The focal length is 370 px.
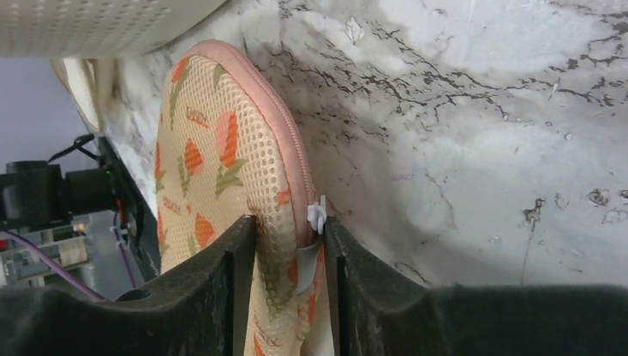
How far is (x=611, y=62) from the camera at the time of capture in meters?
0.096

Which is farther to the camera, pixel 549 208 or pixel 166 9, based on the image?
pixel 166 9

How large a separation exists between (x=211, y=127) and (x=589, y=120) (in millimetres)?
137

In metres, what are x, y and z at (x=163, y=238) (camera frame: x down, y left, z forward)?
(0.040, 0.100, 0.242)

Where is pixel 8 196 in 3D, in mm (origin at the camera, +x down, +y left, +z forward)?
(21, 358, 421)

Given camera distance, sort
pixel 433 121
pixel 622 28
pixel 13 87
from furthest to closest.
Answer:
pixel 13 87 → pixel 433 121 → pixel 622 28

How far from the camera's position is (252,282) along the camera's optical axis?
0.478ft

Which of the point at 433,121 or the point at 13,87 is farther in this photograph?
the point at 13,87

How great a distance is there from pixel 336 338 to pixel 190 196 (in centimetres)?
11.6

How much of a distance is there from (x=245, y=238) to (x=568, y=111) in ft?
0.343

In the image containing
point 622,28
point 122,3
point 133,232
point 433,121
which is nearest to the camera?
point 622,28

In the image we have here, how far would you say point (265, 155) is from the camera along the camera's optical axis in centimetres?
13.6

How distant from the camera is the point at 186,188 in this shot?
0.668ft

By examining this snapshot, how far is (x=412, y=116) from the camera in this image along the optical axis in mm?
143

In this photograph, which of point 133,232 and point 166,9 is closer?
point 166,9

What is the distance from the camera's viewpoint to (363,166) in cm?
16.7

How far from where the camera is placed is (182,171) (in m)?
0.203

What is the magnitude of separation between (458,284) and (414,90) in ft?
0.248

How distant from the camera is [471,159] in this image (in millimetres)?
128

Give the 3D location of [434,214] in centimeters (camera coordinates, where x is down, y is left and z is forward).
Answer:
(1.4, -4.6, 14.3)

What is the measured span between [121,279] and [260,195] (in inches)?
22.82

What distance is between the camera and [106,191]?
1.649 feet
